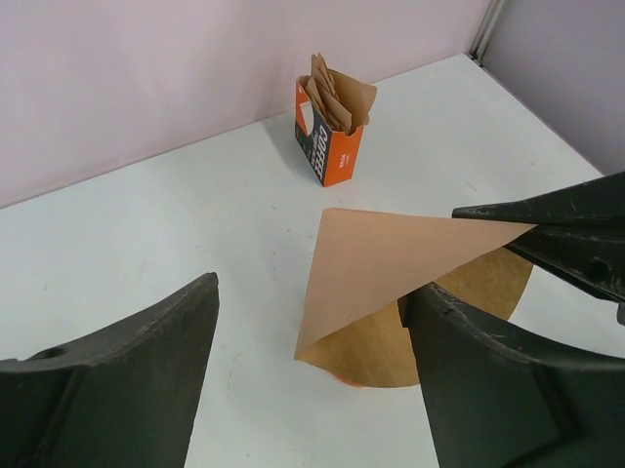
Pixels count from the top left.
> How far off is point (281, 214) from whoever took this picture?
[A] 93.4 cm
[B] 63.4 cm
B
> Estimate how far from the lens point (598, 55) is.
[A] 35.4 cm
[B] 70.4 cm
B
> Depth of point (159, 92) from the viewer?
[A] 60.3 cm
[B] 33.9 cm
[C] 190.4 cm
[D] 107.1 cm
A
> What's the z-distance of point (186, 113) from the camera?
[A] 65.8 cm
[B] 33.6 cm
A
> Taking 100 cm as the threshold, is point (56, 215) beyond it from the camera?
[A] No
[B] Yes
A
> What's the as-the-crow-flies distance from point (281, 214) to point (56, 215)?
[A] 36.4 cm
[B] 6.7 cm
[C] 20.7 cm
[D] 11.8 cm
A
